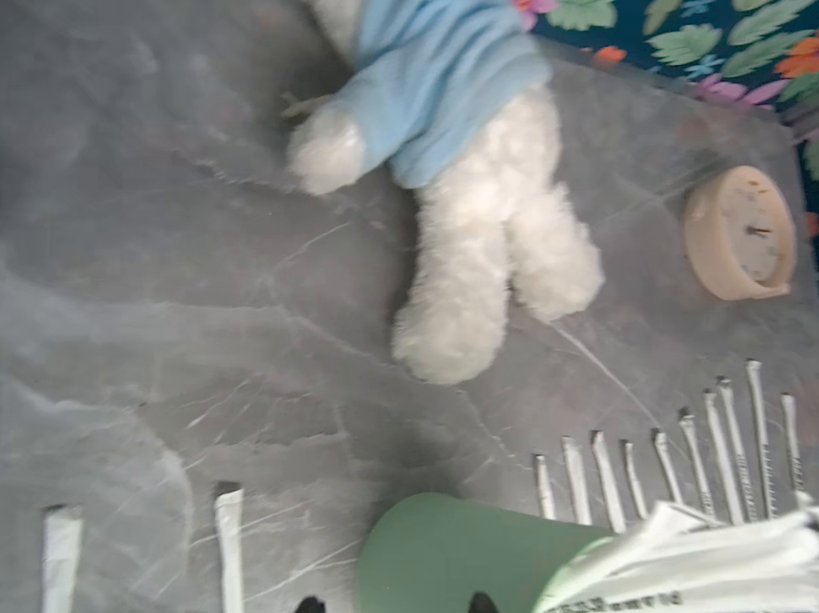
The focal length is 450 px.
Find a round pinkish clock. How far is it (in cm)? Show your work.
Pixel: (738, 233)
Edge pixels: (732, 168), (746, 298)
Size in the image = √((746 − 732)² + (298 − 168)²) = 131 px
Real size ≈ 12.3 cm
Depth = focal length × real size / size in the image = 450 × 12.3 / 131 = 42.3 cm
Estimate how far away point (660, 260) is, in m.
0.448
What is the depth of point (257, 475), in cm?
27.3
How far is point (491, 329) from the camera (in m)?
0.287
